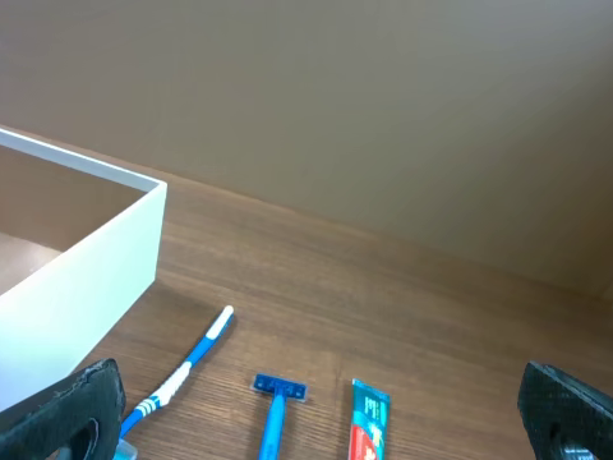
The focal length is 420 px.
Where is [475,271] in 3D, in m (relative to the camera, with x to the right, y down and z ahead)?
(0.261, 0.064, 0.622)

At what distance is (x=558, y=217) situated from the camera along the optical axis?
1.984ft

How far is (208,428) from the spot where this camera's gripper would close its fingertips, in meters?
0.223

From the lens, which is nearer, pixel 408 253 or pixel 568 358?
pixel 568 358

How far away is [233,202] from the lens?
59.4cm

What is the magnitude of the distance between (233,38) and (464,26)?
291 millimetres

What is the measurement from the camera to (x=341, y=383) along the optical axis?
348 millimetres

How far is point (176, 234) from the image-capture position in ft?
1.584

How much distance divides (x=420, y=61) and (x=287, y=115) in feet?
0.618

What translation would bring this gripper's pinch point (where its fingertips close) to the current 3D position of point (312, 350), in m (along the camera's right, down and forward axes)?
(0.000, 0.074, 0.278)

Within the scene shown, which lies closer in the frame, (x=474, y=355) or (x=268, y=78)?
(x=474, y=355)

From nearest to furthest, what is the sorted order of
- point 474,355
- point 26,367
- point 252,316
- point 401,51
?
1. point 26,367
2. point 252,316
3. point 474,355
4. point 401,51

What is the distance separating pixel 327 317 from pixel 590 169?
449 mm

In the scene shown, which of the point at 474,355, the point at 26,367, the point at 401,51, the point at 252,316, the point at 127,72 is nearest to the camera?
the point at 26,367

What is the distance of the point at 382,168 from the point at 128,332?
0.398 metres

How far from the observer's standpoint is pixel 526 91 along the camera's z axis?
0.528 m

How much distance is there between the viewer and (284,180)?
61.4cm

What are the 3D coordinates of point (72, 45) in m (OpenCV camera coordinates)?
(-0.304, -0.240, 0.554)

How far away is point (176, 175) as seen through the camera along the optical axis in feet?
2.034

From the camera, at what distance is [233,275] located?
442 mm

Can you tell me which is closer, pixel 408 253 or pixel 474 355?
pixel 474 355

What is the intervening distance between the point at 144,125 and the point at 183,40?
0.432 ft

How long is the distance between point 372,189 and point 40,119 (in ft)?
1.584

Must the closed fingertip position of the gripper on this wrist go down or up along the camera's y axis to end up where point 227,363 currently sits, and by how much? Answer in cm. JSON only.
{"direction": "down", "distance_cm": 7.2}

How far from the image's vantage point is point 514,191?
0.592 meters

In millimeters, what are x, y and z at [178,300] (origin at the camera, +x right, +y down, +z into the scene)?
(-116, 65, 385)

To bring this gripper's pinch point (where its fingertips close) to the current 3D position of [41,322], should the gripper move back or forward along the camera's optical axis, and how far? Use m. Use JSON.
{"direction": "forward", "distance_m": 0.140}
